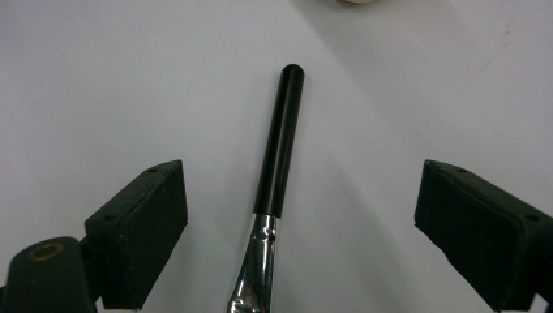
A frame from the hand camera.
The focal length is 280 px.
A curtain is raised over the photo from its bottom edge. Which of the silver ferrule or the black handle gets covered first?
The silver ferrule
With y growing downward, would a filter keeping objects whose y is smaller than the y of the black handle keep the silver ferrule?
No
